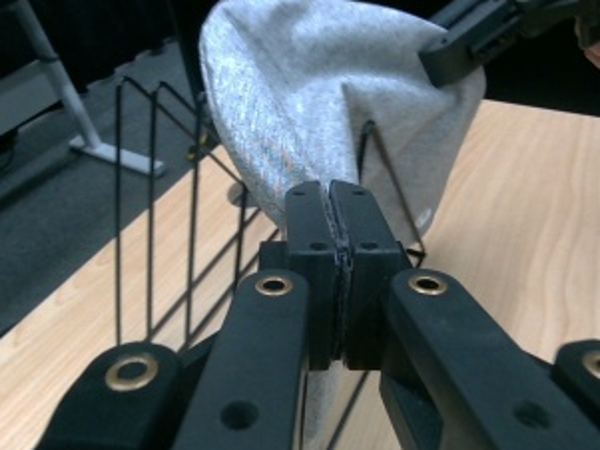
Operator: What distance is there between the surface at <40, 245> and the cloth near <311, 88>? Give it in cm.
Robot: 144.9cm.
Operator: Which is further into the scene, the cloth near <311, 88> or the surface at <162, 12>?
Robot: The surface at <162, 12>.
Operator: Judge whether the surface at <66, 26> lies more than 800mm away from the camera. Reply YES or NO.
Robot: YES.
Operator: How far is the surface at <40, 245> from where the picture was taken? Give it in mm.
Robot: 1353mm.
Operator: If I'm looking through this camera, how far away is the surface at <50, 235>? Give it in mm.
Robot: 1384mm.
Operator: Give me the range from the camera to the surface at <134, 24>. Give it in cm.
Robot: 222.2cm.
